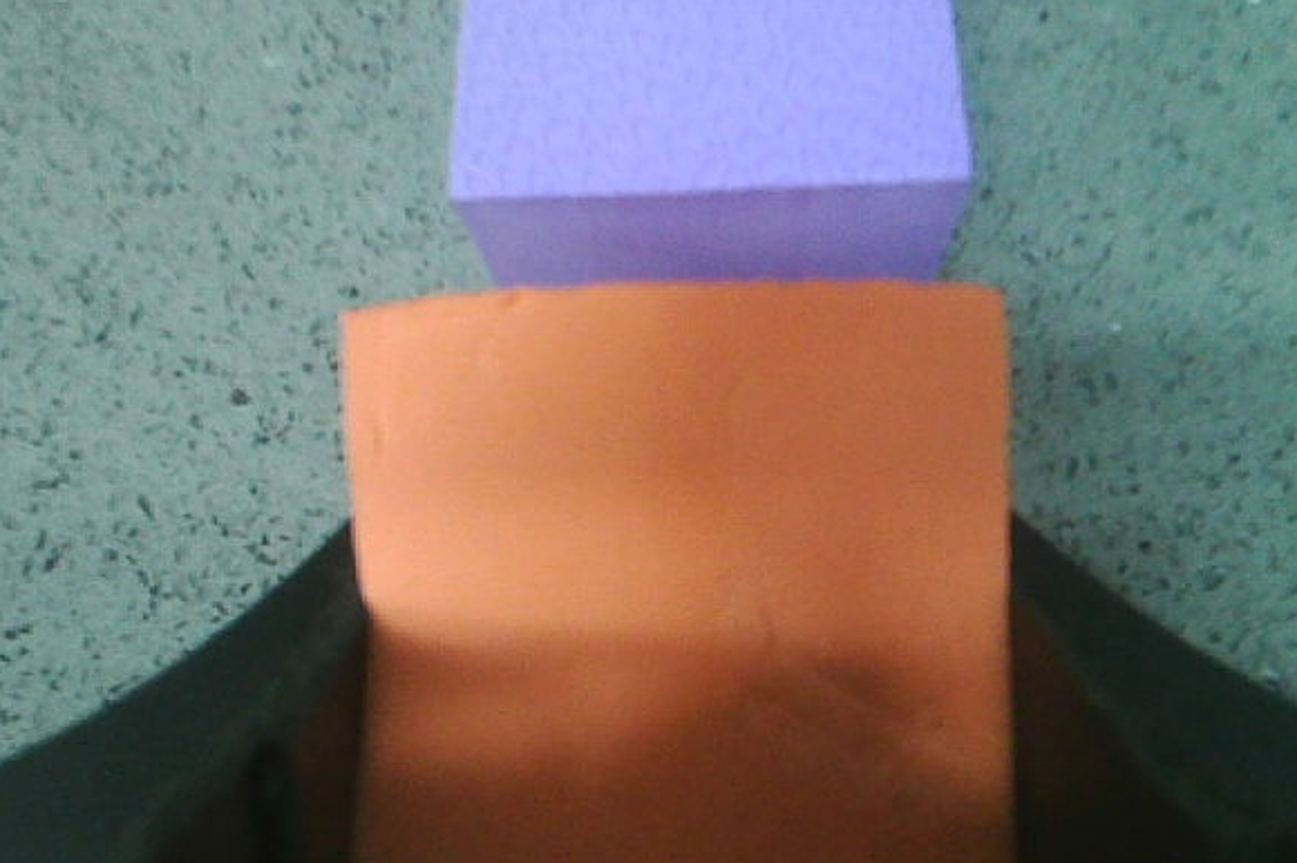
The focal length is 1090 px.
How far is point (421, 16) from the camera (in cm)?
21.1
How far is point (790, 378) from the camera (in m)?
0.091
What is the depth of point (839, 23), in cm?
13.2
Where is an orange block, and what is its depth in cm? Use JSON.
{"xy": [680, 528], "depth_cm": 9.0}
